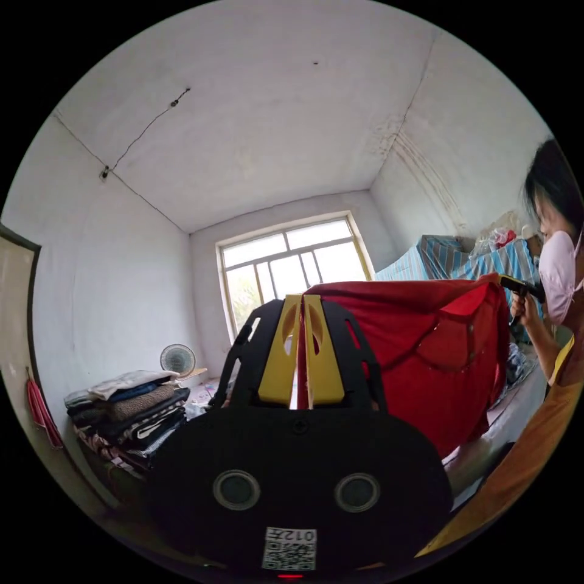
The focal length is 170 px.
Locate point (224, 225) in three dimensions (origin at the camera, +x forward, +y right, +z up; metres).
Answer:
(3.649, -1.613, 1.657)

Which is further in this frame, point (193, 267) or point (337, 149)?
point (193, 267)

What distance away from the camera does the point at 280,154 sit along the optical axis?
2.333 metres

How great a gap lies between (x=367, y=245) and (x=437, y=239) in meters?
1.832

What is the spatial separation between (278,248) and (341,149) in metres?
2.480

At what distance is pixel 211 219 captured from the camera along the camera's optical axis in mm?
3437

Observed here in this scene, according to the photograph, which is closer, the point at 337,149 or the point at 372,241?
the point at 337,149

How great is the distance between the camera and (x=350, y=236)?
3830 mm

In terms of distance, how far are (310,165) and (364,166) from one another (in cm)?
128.1

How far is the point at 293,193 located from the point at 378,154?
207.9cm

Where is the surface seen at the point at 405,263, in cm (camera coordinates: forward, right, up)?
(224.8, 170.1, 49.8)

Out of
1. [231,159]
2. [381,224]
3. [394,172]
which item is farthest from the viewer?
[381,224]

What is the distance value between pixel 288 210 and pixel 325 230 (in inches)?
39.42

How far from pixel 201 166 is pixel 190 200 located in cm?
80.3

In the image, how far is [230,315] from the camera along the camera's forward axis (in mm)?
3551

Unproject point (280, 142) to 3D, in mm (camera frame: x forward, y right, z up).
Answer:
(2084, -213, 2480)

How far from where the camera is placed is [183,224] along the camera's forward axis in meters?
3.230

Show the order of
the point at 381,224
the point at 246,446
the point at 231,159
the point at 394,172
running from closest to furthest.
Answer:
the point at 246,446 < the point at 231,159 < the point at 394,172 < the point at 381,224

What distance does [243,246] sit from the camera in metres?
3.820

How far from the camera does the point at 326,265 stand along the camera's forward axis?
12.446ft

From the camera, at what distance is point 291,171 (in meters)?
2.793

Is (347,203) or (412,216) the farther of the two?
(347,203)

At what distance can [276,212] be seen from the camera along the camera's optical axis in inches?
143.65
